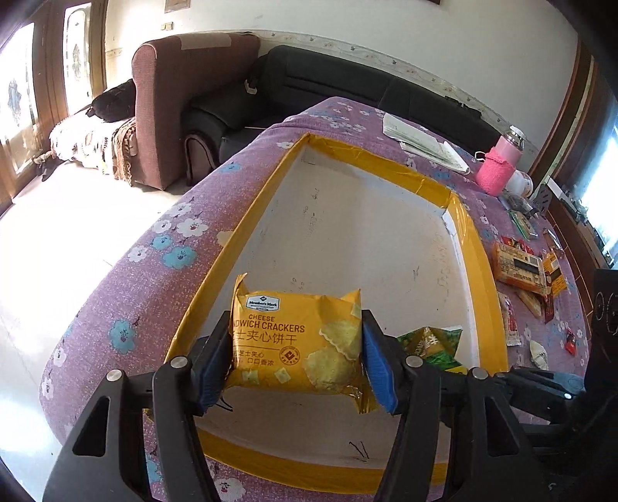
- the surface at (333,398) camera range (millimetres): 128
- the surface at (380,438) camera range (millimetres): 113
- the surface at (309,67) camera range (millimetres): 1166
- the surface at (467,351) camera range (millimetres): 165
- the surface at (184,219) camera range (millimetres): 191
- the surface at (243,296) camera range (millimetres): 101
